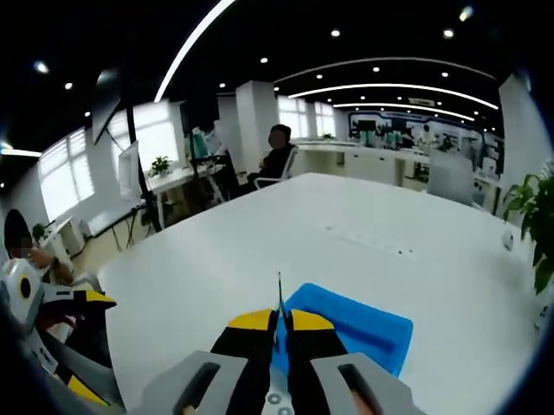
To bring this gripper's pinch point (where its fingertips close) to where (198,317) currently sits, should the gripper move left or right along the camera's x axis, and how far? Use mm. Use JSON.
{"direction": "left", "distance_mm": 141}

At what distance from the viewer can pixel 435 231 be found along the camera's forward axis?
0.388m

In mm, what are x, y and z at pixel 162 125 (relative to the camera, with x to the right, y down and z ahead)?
(-2666, -2155, 3131)

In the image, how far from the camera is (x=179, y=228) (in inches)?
22.77

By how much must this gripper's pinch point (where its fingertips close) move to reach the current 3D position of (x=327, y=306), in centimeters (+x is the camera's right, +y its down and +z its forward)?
(6.4, 6.0, 10.6)

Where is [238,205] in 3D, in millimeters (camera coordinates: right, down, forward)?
(-162, -59, 713)

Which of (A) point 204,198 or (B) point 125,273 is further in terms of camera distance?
(A) point 204,198

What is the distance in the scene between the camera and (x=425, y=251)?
12.99 inches

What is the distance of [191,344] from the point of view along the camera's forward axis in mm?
209

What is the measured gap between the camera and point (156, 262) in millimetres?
407

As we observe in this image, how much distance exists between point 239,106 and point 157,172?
224.4 centimetres

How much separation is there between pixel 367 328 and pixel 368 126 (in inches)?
204.17

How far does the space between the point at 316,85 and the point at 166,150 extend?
13.598 feet

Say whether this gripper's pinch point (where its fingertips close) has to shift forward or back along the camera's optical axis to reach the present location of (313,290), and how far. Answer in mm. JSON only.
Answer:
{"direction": "forward", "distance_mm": 112}

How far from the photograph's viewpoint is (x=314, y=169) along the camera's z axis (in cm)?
330.4

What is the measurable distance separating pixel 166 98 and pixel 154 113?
18.71 inches

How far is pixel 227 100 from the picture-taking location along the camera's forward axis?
3818mm

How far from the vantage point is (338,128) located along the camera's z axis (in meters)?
5.215

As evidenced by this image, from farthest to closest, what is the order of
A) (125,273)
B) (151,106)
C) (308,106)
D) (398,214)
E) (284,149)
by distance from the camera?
(308,106) → (151,106) → (284,149) → (398,214) → (125,273)

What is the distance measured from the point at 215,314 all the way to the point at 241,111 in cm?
409.1

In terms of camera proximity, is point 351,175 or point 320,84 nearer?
point 351,175

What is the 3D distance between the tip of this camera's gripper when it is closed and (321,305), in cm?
13.9

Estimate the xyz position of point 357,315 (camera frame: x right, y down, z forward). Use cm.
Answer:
(10.3, 12.6, 20.4)

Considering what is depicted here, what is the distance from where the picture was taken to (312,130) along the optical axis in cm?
547.9

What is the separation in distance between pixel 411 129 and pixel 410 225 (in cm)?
482.4

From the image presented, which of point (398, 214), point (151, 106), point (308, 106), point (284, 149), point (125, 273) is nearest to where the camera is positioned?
point (125, 273)

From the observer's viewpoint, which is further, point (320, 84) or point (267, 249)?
point (320, 84)
